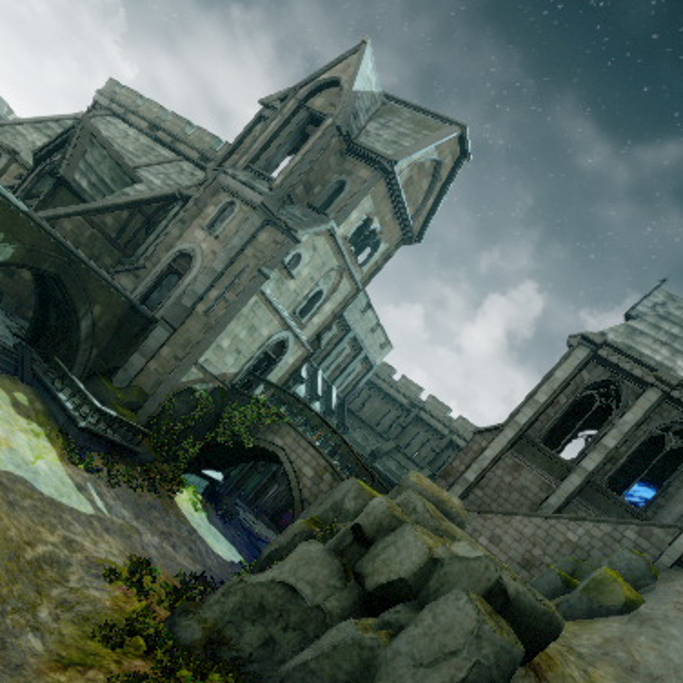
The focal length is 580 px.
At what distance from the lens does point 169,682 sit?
10.6 m

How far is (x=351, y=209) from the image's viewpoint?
98.8ft

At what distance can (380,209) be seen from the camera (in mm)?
32112

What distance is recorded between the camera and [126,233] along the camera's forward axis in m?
33.0

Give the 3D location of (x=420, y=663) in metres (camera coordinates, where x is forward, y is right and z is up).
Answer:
(10.56, 1.50, -6.14)

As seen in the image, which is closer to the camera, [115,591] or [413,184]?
[115,591]

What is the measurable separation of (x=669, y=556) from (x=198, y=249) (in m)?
23.7

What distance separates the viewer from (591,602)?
18185 mm

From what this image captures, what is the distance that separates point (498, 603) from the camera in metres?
11.5

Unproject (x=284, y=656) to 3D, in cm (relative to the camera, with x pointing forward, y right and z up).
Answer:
(1296, -136, -757)

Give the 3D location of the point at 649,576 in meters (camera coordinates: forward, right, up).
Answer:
(20.31, 10.28, -8.06)

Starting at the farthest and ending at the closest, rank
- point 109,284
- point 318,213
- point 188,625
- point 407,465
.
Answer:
point 407,465, point 318,213, point 109,284, point 188,625

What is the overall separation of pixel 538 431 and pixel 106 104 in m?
37.2

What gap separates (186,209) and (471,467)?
18.9 meters

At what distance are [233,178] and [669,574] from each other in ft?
82.4

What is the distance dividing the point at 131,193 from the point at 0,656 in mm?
27972

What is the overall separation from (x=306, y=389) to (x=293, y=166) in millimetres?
14983

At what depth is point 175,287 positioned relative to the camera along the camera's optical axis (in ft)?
94.6

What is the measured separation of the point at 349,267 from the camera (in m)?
32.6

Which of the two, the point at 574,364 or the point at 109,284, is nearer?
the point at 109,284

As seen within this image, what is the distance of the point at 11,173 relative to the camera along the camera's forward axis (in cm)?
3413

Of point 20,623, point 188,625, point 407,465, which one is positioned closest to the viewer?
point 20,623

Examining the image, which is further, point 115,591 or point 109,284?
point 109,284
